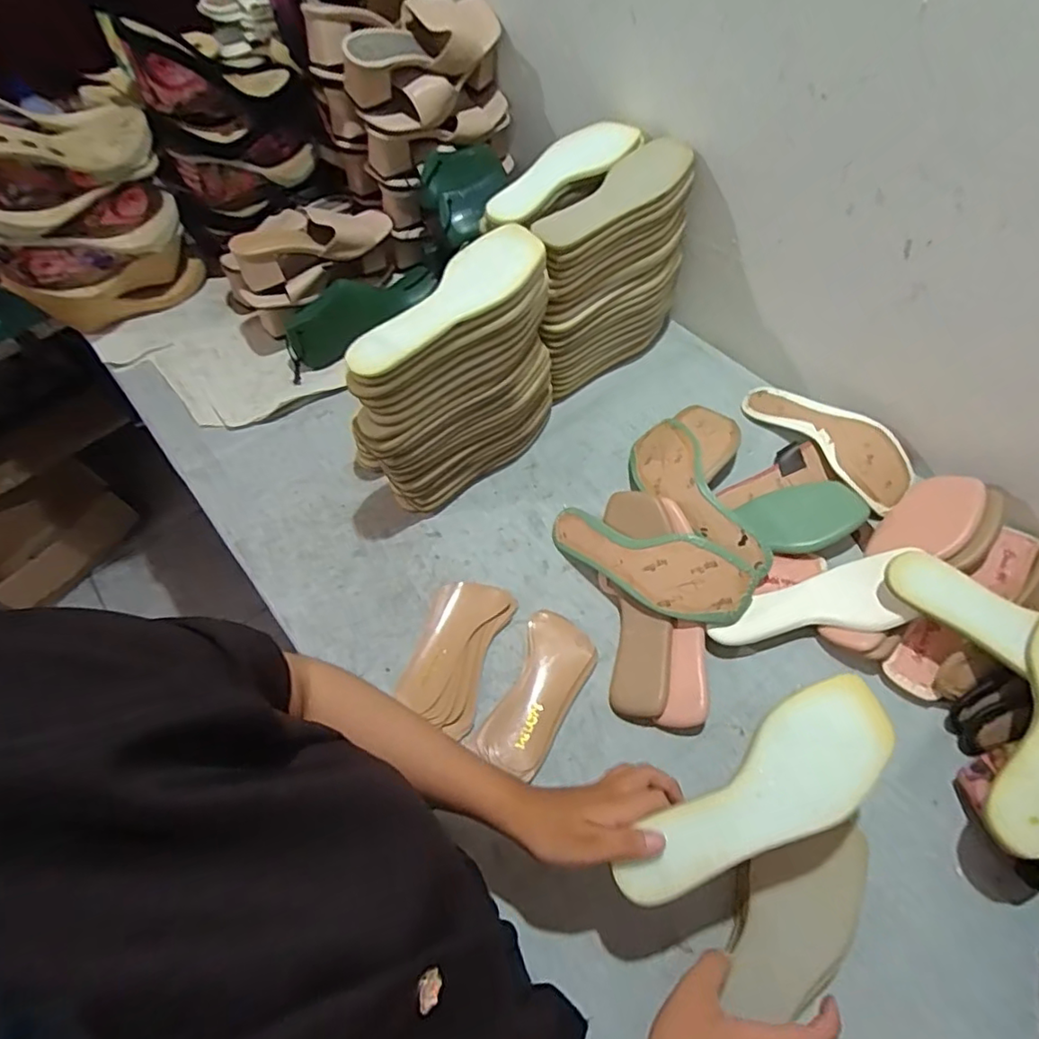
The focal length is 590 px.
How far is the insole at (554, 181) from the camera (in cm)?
70.8
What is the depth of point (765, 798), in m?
0.436
